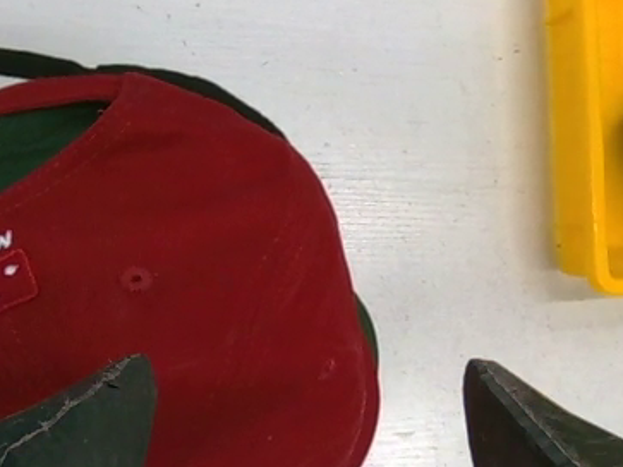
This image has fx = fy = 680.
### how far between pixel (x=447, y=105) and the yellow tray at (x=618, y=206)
approx. 0.160 m

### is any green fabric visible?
yes, dark green

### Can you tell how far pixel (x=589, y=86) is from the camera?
approx. 0.456 m

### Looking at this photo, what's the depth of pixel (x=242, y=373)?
approx. 0.211 m

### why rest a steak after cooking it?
so it keeps more of its juices when cut

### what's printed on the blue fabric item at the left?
it's red, not blue; a bit of white lettering shows

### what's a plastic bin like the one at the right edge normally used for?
holding or sorting small items

